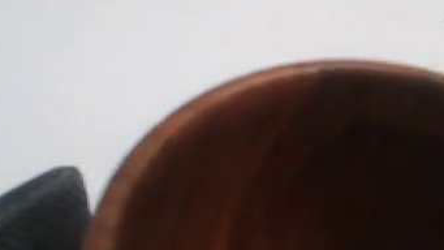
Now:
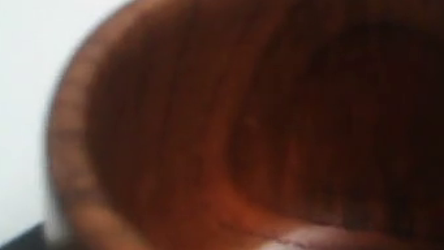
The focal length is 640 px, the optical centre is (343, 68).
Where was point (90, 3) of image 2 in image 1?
[110, 35]
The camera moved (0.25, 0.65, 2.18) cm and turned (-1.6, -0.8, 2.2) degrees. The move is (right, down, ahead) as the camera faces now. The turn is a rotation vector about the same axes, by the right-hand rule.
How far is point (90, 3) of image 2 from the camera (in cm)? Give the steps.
In image 1: (110, 35)
Lens distortion: small
Corrected for the turn = (110, 35) rotated by (1.6, 0.8, -2.2) degrees = (118, 26)
Disparity in x = 118 - 90 = 28 px
Pixels from centre = 118 - 343 = -225 px
Depth = (focal length · move right - pixels from centre · move ahead) / disparity = (640 · 0.25 - (-225) · 2.18) / 28 = (160 - (-490.5)) / 28 = 650.5 / 28 = 23.2 cm
